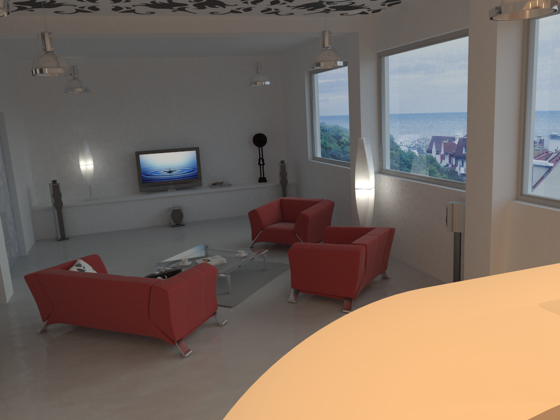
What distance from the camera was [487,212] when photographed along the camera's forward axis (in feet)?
16.2

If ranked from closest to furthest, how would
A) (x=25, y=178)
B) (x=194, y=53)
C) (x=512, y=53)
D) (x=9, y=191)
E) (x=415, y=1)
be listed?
(x=512, y=53), (x=415, y=1), (x=9, y=191), (x=25, y=178), (x=194, y=53)

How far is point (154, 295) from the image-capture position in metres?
4.43

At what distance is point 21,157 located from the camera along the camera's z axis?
30.0 ft

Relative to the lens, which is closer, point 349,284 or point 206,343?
point 206,343

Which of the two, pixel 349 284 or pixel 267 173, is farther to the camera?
pixel 267 173

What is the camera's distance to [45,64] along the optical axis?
15.5ft

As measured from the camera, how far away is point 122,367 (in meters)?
4.43

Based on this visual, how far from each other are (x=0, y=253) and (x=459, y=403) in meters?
6.67

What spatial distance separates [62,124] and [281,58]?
495 cm

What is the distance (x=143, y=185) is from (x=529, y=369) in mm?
10211

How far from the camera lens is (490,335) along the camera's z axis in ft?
3.20

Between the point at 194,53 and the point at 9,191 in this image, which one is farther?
the point at 194,53

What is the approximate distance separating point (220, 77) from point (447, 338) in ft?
34.3

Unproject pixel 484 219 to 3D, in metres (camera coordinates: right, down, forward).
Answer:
(2.11, 0.10, 5.00)

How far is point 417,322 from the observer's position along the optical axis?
1.07m

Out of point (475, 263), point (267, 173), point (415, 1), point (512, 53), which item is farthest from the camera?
point (267, 173)

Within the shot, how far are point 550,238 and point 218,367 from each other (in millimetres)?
3262

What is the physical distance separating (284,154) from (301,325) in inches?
273

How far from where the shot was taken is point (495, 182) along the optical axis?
4840 mm

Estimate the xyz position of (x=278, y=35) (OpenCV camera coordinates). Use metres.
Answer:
(-0.03, -2.52, 7.03)

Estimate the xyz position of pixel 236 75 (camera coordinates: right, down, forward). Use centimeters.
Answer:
(-98, -303, 1090)

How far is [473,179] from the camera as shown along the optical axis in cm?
509
